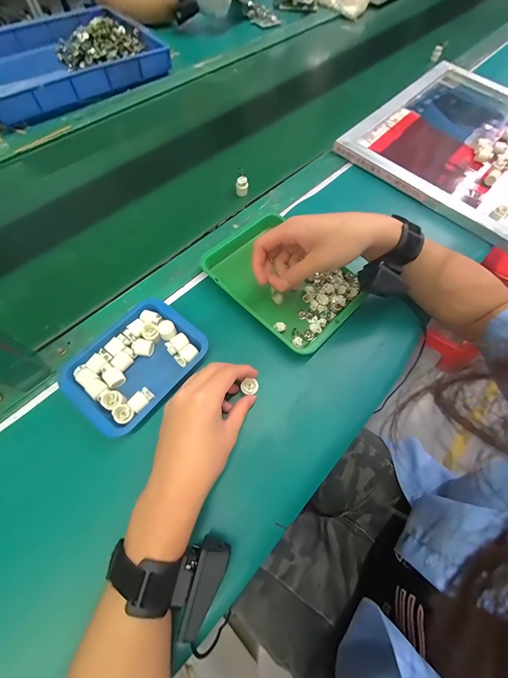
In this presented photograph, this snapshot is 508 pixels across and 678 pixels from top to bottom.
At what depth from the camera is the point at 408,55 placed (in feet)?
2.288

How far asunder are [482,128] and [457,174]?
181 millimetres

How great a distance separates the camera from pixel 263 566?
0.399m

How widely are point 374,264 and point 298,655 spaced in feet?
1.696

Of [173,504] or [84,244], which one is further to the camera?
[84,244]

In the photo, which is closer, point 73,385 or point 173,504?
point 173,504

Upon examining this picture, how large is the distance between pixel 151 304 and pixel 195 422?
18.7cm

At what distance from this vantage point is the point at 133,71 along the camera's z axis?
0.590 metres

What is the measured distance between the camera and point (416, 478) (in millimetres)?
436

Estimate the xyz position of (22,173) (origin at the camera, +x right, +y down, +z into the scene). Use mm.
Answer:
(-431, -308, 511)

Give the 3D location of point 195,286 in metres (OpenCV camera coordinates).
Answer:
(-0.087, -0.077, 0.404)

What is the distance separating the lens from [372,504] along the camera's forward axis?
0.444 m

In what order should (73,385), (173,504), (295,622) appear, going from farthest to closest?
(295,622) → (73,385) → (173,504)

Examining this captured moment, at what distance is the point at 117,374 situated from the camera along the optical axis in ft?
1.100

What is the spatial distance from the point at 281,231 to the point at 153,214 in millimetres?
271

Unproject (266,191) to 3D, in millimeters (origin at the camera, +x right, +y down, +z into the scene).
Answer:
(22, -256, 478)

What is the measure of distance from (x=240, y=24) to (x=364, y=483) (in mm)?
1193

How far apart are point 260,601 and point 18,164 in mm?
823

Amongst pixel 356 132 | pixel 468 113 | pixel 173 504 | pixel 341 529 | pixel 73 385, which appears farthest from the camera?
pixel 468 113

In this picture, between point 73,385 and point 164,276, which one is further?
point 164,276

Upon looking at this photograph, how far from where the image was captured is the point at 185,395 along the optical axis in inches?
10.37

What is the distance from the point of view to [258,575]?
0.391m

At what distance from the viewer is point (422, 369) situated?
1133 millimetres
